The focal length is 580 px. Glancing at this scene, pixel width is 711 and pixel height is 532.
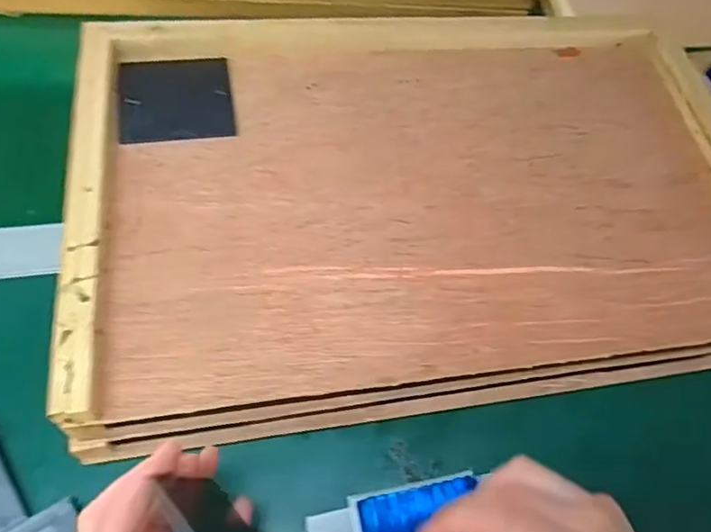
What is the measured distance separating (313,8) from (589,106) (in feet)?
0.861

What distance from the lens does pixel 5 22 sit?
0.546 m

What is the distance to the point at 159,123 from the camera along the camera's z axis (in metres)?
0.434

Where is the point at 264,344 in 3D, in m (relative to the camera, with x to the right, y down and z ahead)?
(-0.054, 0.047, 0.350)

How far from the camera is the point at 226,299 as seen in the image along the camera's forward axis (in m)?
0.364

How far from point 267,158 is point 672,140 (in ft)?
1.043

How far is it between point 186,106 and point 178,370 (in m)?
0.207

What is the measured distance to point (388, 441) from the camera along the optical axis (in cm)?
37.6

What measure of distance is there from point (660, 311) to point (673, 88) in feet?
0.724

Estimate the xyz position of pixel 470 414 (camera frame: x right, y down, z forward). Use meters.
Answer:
(0.077, 0.100, 0.380)

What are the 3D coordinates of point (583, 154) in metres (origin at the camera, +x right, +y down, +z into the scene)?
(0.177, -0.086, 0.446)

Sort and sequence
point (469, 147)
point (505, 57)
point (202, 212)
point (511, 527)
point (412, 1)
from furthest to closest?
point (412, 1)
point (505, 57)
point (469, 147)
point (202, 212)
point (511, 527)

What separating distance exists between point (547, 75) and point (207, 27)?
27.6 centimetres

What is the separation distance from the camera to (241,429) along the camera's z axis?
0.354m

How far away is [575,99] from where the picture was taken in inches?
18.66

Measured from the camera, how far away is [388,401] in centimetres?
35.9

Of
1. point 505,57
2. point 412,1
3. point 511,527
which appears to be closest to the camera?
point 511,527

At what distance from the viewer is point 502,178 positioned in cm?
43.2

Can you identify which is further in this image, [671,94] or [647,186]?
[671,94]

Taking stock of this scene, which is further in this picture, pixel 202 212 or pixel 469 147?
pixel 469 147

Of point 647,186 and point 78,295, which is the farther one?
point 647,186

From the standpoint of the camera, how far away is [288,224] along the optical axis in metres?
0.396

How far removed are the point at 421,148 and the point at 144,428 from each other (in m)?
0.266
